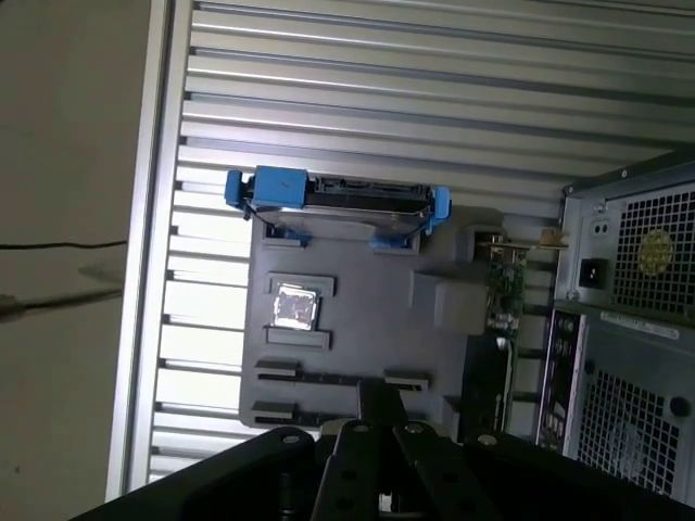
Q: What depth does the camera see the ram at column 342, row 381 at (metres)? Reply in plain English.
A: The ram at column 342, row 381 appears at a camera distance of 0.367 metres.
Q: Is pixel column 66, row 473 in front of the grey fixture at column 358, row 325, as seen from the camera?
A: Nope
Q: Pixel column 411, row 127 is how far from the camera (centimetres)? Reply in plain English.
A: The depth of pixel column 411, row 127 is 37.7 centimetres.
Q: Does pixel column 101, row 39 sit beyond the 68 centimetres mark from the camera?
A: Yep
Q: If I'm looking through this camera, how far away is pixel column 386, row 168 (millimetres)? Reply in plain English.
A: In this image, the depth of pixel column 386, row 168 is roughly 378 millimetres.
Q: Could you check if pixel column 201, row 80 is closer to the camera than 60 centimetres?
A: Yep
